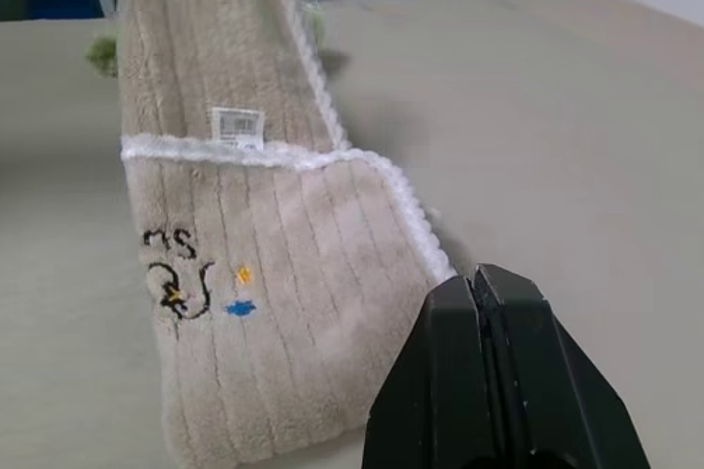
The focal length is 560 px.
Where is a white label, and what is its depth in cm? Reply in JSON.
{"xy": [226, 130], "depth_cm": 26.2}
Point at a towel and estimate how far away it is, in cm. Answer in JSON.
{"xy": [220, 181], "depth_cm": 25.2}
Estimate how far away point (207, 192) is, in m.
0.25
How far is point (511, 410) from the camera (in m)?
0.06
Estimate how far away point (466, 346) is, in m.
0.07
